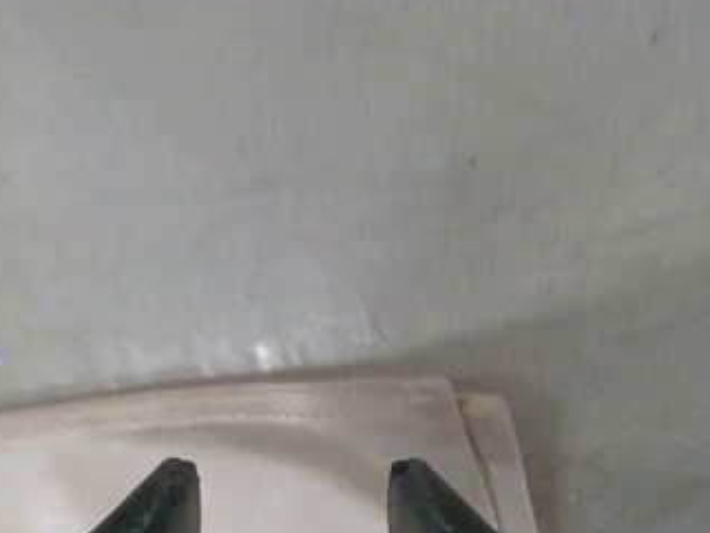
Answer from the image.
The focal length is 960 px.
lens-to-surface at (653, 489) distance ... 16.2cm
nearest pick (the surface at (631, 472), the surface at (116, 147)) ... the surface at (631, 472)
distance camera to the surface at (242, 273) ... 18.2cm
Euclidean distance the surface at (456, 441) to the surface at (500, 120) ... 5.6cm
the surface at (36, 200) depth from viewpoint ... 19.4cm
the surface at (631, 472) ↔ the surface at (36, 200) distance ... 12.5cm
